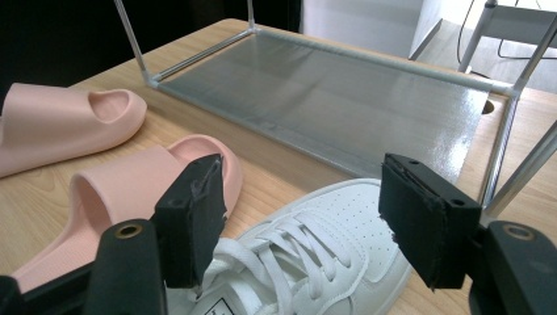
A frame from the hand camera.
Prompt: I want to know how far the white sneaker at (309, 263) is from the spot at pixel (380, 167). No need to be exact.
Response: 19 centimeters

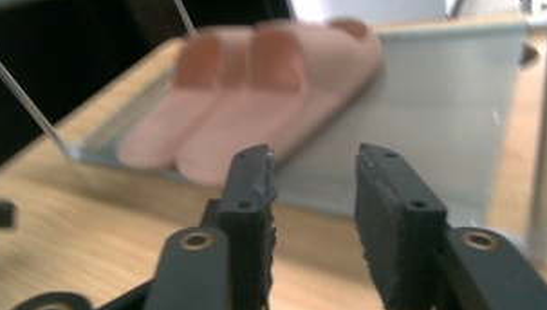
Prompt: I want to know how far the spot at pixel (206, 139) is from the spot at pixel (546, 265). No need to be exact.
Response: 25 centimeters

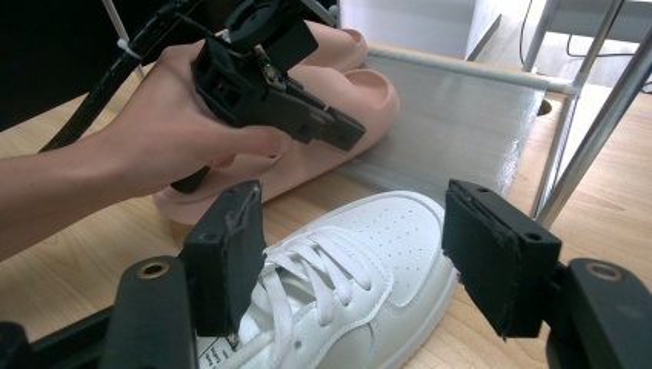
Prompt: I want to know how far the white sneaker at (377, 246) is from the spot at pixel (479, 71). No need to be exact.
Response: 36 centimeters

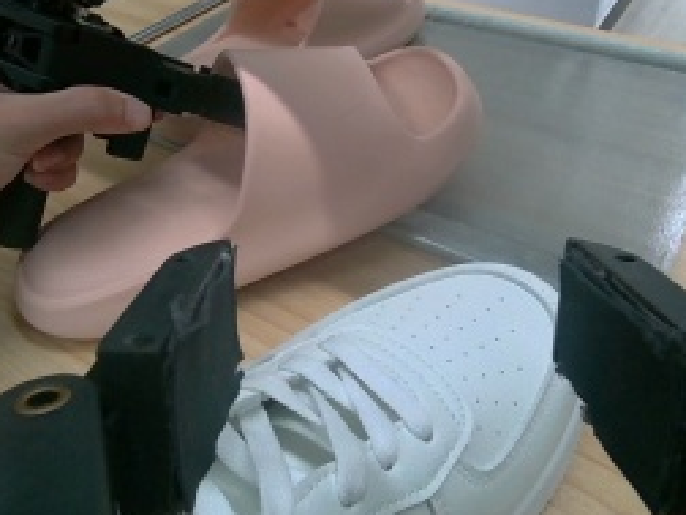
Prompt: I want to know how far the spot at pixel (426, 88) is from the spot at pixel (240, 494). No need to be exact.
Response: 25 centimeters

